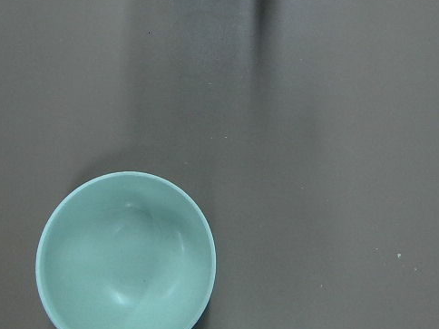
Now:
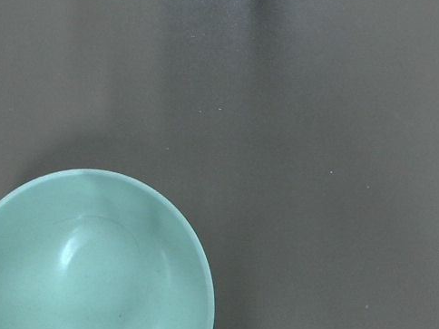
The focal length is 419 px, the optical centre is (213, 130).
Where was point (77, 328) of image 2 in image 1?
[114, 287]
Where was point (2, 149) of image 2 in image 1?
[66, 155]
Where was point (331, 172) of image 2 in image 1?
[302, 187]
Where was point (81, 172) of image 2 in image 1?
[131, 174]
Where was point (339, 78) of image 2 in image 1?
[312, 121]
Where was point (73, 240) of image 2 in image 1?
[115, 224]
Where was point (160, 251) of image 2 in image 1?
[177, 235]
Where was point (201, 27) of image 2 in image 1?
[216, 77]
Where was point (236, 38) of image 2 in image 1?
[240, 87]
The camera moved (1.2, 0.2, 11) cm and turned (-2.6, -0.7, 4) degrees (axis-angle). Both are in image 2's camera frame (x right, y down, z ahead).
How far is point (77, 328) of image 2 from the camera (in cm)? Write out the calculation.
Match in image 1: (114, 287)
Lens distortion: small
Without the rotation = (114, 287) rotated by (2.6, 0.7, -4) degrees = (131, 271)
Shift in y = 271 - 328 = -57 px
Pixels from centre = 271 - 130 = 141 px
Depth = (focal length * move down - pixels from centre * move ahead) / shift = (419 * 0.2 - 141 * 11) / (-57) = (83.8 - 1551) / (-57) = -1467.2 / (-57) = 25.7 cm
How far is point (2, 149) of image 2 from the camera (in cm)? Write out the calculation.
Match in image 1: (66, 155)
Lens distortion: small
Without the rotation = (66, 155) rotated by (2.6, 0.7, -4) degrees = (73, 146)
Shift in x = 73 - 2 = 71 px
Pixels from centre = 73 - 213 = -140 px
Depth = (focal length * move right - pixels from centre * move ahead) / shift = (419 * 1.2 - (-140) * 11) / 71 = (502.8 - (-1540)) / 71 = 2042.8 / 71 = 28.8 cm
